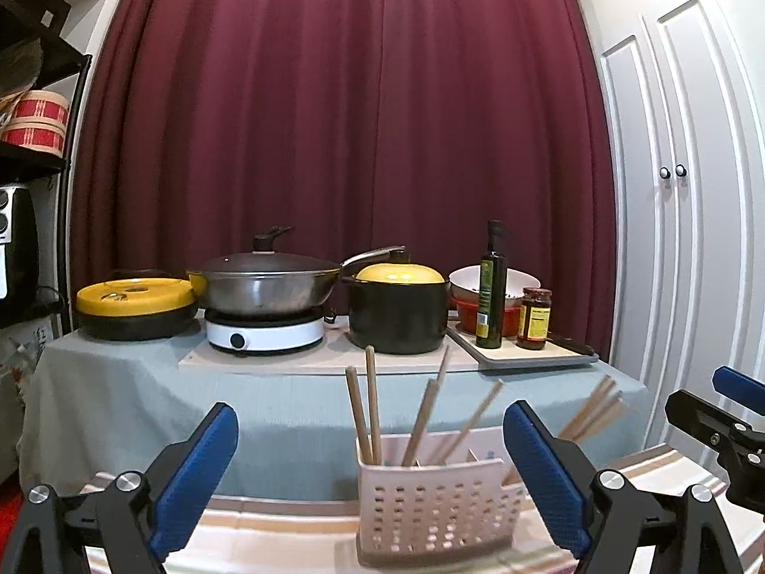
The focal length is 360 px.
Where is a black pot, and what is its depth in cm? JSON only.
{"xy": [395, 319], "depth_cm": 69.9}
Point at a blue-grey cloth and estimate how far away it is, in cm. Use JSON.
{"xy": [104, 402], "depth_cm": 50.7}
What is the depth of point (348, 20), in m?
0.911
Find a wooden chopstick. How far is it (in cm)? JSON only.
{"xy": [356, 402], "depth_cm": 27.3}
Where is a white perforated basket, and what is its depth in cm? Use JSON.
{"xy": [453, 510], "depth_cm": 31.1}
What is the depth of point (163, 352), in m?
0.599
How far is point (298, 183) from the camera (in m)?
0.987
